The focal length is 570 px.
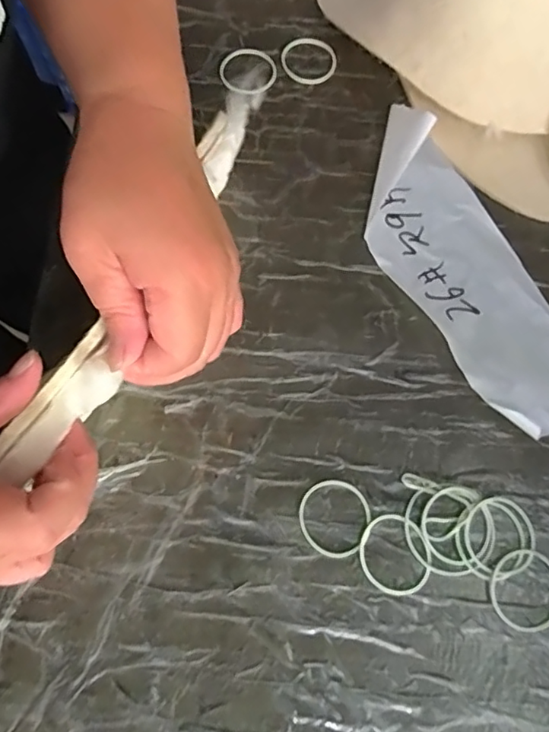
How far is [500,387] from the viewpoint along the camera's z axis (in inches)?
13.35

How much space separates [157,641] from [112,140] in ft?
0.813

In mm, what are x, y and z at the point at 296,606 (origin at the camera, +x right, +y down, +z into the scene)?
(12, 131, 308)

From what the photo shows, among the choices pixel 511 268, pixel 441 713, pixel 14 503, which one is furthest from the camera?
pixel 511 268

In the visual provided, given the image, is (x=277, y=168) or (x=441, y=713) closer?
(x=441, y=713)

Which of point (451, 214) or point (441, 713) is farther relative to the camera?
point (451, 214)

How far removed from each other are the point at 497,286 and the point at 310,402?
0.480 feet

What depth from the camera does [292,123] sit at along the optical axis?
0.415 m

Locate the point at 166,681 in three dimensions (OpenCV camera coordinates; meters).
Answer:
(-0.056, 0.163, 0.293)

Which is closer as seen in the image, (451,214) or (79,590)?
(79,590)

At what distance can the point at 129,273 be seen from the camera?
0.238 metres

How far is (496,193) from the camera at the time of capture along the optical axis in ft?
1.298

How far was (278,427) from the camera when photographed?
34.2 centimetres

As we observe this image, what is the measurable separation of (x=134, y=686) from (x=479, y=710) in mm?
178

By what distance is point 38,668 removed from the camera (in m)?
0.294

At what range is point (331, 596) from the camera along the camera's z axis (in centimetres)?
30.9

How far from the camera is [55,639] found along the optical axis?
0.299 metres

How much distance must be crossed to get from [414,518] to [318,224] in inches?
7.90

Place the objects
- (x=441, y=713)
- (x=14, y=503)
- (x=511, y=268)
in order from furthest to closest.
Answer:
(x=511, y=268) → (x=441, y=713) → (x=14, y=503)

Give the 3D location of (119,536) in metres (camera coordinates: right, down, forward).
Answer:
(-0.086, 0.095, 0.316)

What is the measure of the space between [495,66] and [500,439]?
23.9 centimetres

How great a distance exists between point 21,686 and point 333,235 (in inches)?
12.55

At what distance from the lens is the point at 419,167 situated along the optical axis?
0.399 metres
